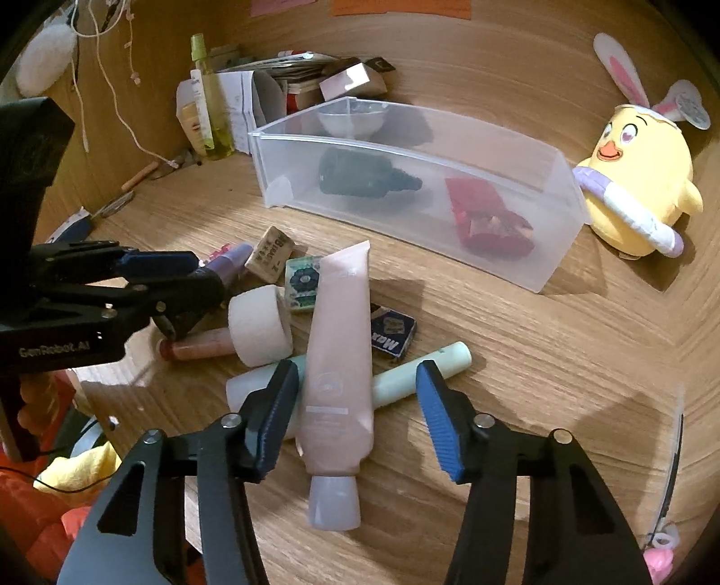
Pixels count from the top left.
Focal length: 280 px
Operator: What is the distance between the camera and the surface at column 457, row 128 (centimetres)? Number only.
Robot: 24.2
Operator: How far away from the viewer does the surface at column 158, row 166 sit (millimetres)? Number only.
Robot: 373
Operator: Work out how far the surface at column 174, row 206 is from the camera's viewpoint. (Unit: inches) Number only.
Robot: 10.8
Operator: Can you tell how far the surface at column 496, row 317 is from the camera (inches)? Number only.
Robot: 6.4
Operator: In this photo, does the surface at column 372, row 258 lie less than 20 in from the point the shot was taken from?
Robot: Yes.
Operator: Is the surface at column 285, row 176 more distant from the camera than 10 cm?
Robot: Yes.
